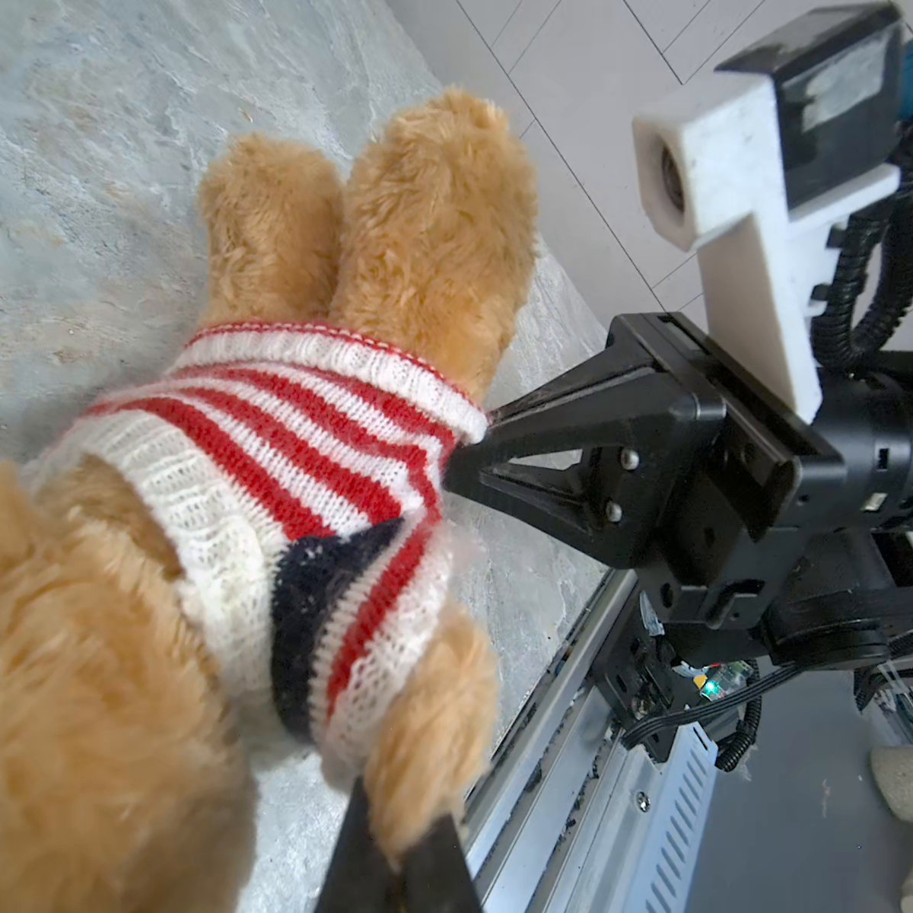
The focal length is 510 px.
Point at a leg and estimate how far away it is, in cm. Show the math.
Position in the image: (443, 182)
Opposite edges: (345, 196), (531, 271)
Size in pixels = sqrt((531 - 345)^2 + (271 - 196)^2) = 201 px
Physical size: about 6.1 cm
Distance = focal length * physical size / size in pixels = 510 * 6.1 / 201 = 15.5 cm
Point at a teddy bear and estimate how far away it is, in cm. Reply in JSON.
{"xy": [7, 663], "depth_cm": 6.7}
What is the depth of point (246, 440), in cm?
11.3
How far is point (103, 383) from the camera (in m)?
0.23
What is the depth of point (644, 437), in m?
0.16
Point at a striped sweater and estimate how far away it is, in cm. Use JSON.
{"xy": [281, 451], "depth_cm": 11.5}
